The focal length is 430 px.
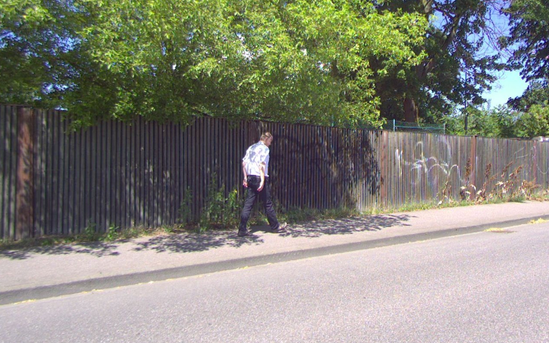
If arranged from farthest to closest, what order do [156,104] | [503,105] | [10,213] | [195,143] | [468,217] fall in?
1. [503,105]
2. [468,217]
3. [195,143]
4. [156,104]
5. [10,213]

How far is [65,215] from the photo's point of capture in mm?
7201

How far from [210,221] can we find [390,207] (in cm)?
492

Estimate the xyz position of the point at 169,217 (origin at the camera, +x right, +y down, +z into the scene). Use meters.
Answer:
(-1.94, 0.83, 8.17)

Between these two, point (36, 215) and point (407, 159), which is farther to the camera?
point (407, 159)

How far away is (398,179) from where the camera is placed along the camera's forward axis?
11537mm

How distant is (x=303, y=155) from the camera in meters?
9.80

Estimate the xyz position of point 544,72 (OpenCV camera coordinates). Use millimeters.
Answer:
(21338, -7516, 32064)

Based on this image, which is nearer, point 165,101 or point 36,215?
point 36,215

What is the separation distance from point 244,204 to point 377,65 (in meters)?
14.6

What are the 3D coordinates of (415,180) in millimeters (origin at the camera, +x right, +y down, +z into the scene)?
(4011, 251, 11888)

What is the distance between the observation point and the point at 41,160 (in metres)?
7.03

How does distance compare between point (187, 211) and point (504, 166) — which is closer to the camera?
point (187, 211)

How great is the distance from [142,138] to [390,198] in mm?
6638

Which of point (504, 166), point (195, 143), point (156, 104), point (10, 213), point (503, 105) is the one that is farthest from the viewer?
point (503, 105)

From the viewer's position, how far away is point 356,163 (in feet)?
35.1

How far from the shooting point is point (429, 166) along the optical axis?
12.2 meters

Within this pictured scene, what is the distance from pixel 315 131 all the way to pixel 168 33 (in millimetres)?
5260

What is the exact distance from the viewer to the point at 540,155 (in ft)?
51.7

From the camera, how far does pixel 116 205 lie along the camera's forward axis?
7575mm

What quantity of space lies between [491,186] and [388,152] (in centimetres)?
506

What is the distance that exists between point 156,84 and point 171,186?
1829 millimetres

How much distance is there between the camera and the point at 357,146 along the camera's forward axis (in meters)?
10.6
